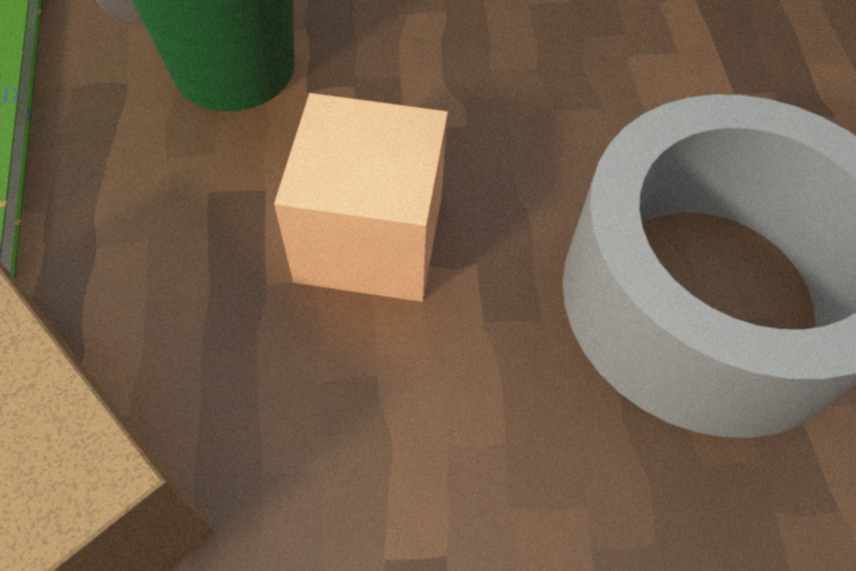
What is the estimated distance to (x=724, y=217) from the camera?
0.295 metres

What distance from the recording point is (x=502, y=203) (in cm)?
29.6

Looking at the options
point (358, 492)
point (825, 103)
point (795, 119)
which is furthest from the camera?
point (825, 103)

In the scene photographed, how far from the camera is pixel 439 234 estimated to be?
28.8 cm

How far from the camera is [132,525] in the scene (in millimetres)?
185

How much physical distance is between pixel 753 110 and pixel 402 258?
0.427 ft

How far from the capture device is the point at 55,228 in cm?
28.4

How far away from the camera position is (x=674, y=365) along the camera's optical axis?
0.734 feet

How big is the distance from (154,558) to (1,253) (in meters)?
0.129

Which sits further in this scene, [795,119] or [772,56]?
[772,56]

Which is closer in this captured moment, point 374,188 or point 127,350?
point 374,188

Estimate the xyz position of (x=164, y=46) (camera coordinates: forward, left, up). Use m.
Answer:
(0.289, 0.100, 0.091)

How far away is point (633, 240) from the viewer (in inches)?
9.07

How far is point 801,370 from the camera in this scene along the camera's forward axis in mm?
210

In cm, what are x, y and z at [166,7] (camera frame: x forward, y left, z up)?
(26.5, 9.1, 9.7)

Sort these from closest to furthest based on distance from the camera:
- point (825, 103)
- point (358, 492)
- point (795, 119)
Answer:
point (358, 492)
point (795, 119)
point (825, 103)

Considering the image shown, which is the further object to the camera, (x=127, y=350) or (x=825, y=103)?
(x=825, y=103)

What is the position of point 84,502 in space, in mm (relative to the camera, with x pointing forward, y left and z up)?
(178, 81, -51)

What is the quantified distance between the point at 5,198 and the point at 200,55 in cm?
8.7

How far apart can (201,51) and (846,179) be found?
9.05 inches

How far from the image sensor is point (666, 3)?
358 mm

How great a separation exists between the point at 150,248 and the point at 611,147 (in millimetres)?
169

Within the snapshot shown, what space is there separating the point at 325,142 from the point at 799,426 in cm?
18.3
